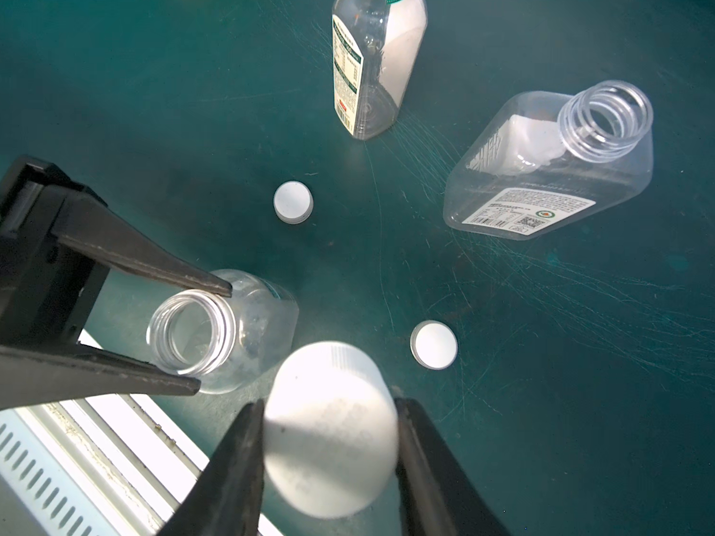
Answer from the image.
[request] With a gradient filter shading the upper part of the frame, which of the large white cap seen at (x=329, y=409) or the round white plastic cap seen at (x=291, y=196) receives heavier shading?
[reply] the round white plastic cap
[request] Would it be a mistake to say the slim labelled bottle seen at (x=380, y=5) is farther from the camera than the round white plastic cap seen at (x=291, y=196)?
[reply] yes
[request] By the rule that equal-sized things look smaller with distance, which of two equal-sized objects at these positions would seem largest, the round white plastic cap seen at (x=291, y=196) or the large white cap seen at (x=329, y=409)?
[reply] the large white cap
